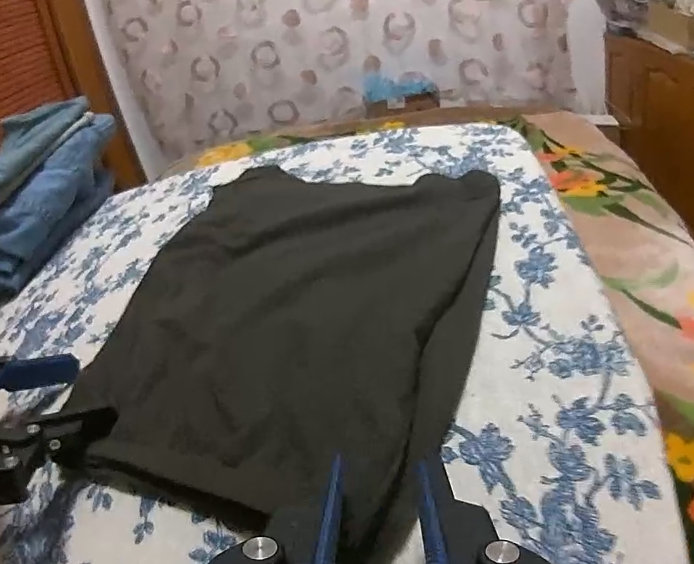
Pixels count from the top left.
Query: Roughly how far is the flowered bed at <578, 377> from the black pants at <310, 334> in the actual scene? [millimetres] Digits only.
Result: 125
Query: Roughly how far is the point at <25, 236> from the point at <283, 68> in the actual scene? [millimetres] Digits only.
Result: 1892
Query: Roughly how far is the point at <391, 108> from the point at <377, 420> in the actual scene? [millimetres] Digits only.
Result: 1888
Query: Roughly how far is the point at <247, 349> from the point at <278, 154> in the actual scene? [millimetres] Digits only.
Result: 321
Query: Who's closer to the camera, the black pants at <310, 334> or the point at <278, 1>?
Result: black pants at <310, 334>
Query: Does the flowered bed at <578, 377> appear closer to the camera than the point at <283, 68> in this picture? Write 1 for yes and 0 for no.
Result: 1
